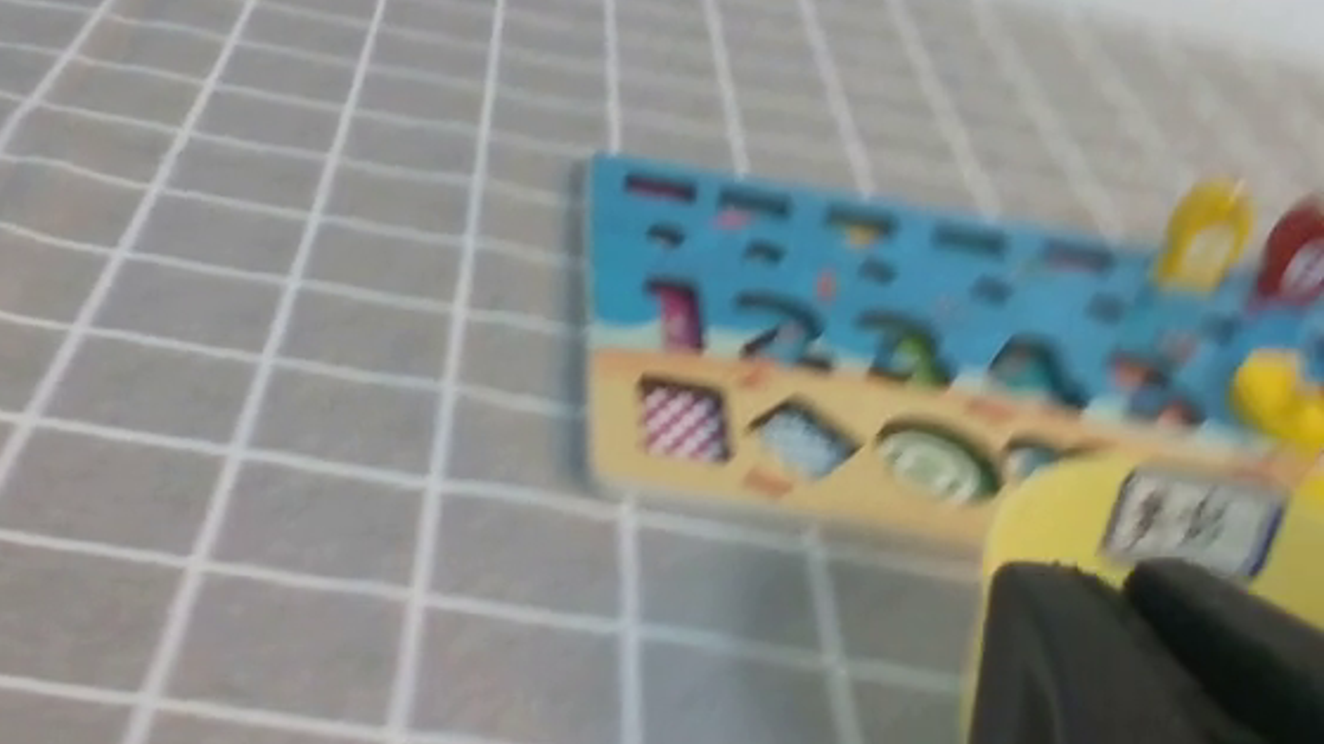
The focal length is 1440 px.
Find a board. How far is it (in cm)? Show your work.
Location: (827, 354)
Edges: (588, 316), (1245, 427)
Apparent size = sqrt((1245 - 588)^2 + (427 - 316)^2) = 666 px
Real size: about 18.8 cm
Distance from the camera = focal length * real size / apparent size = 1440 * 18.8 / 666 = 40.6 cm
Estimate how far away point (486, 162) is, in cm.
46.7
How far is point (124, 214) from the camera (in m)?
0.40
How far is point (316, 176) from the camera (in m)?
0.44
